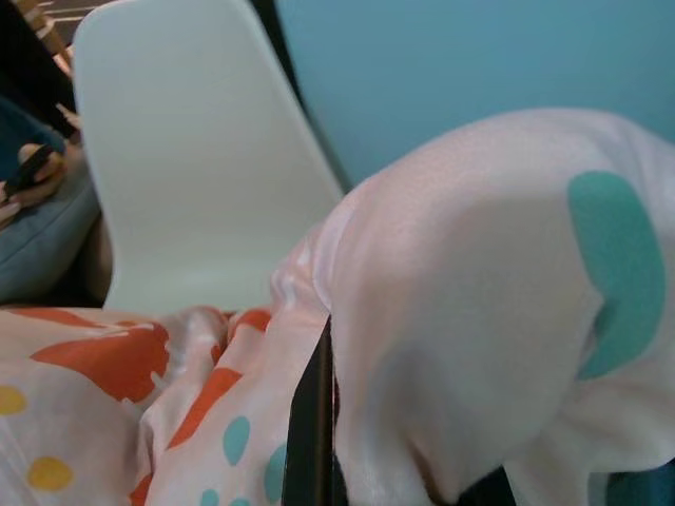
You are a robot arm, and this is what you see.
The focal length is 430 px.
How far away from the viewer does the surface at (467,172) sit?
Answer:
6.3 centimeters.
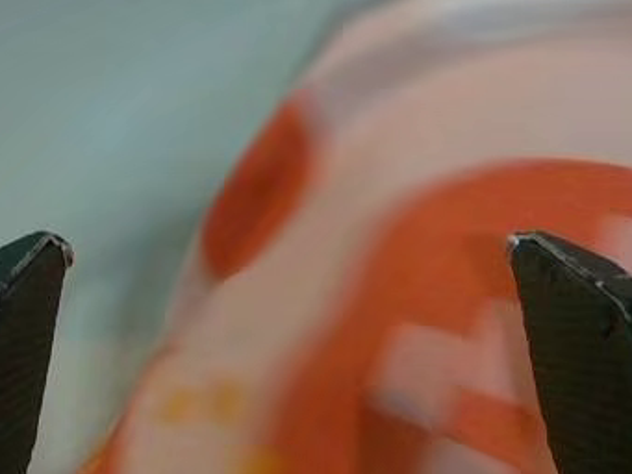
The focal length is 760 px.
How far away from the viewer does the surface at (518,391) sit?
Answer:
11.7 centimeters.
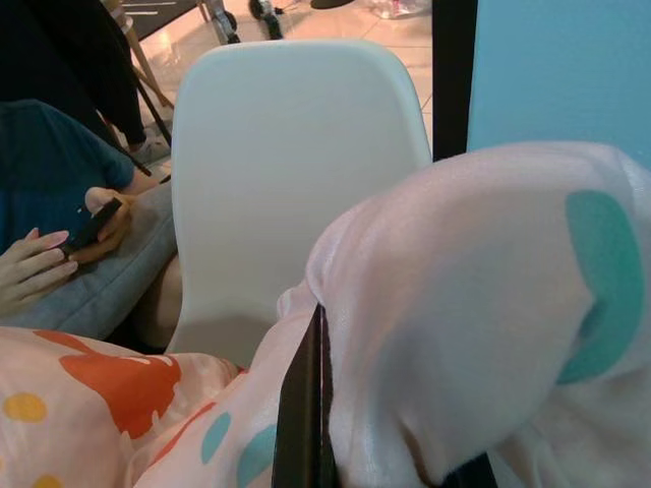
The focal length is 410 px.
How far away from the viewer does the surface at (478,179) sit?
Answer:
6.6 centimeters.
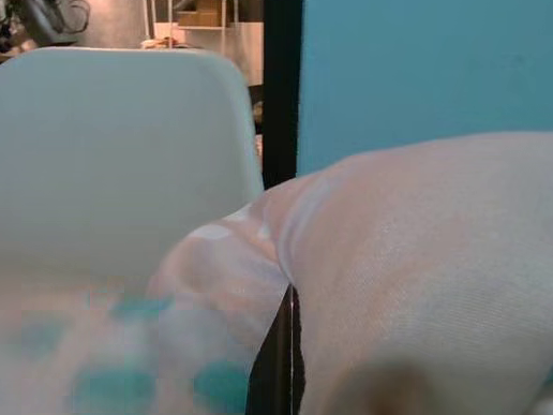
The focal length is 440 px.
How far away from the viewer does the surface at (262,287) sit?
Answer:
11.0 centimeters.
